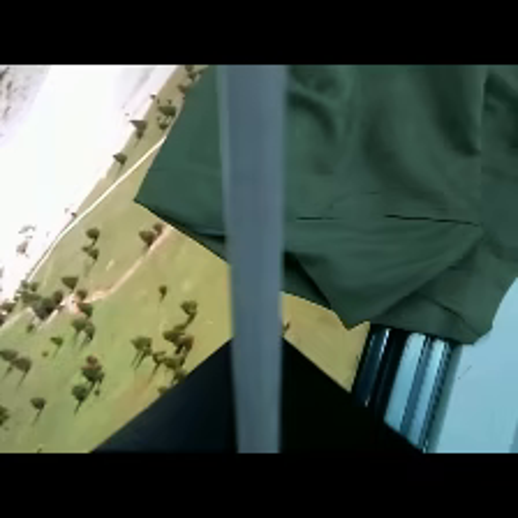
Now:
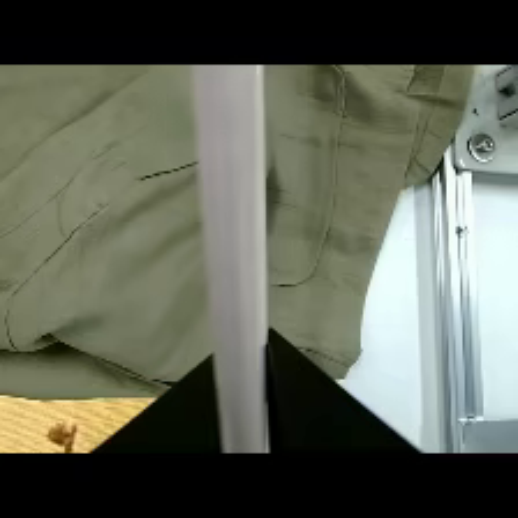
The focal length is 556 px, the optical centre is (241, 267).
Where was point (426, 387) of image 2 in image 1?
out of view
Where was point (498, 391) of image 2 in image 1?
out of view
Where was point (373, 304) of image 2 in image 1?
[509, 303]
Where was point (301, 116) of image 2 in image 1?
[493, 155]
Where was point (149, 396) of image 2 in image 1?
[335, 307]
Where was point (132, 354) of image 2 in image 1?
[338, 272]
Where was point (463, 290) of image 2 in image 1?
out of view
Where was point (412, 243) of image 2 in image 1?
out of view
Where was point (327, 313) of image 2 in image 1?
[474, 294]
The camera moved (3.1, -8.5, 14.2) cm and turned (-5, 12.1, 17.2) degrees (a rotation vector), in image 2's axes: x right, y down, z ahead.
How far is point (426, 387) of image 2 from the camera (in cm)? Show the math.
In image 1: out of view, so can't triangulate
Estimated depth ~ 35.0 cm
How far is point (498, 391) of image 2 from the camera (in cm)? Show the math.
In image 1: out of view, so can't triangulate
Estimated depth ~ 36.4 cm
